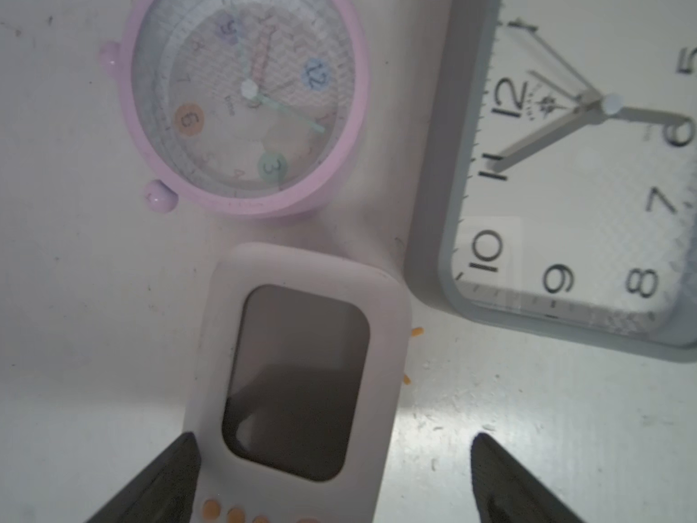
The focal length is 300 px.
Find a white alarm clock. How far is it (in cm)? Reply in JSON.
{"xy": [342, 304], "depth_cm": 9.1}
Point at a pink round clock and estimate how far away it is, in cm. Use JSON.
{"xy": [236, 65], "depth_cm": 12.5}
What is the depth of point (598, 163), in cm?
11.7
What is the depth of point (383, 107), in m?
0.13
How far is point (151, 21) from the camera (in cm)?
12.0
